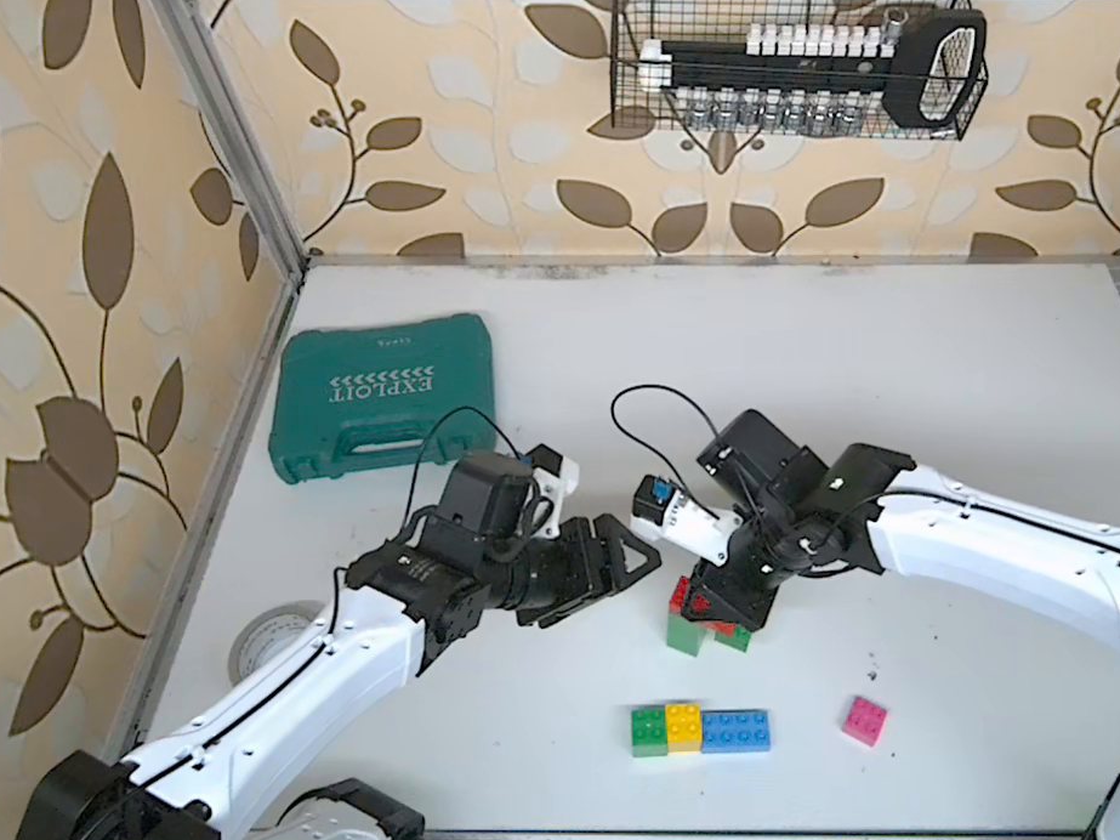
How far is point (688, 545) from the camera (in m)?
0.753
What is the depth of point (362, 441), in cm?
101.9
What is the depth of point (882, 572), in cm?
61.5
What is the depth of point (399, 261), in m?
1.252
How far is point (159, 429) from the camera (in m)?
0.965
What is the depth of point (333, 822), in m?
0.626
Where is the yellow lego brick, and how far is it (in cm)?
(684, 719), 81.6 cm
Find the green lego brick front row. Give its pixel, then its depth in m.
(647, 724), 0.816 m
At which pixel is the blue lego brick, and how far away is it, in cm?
(723, 732), 82.7 cm
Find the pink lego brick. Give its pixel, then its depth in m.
(864, 720), 0.830 m
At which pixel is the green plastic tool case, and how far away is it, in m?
(368, 398), 1.028 m
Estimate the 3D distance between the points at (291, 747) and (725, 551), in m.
0.371
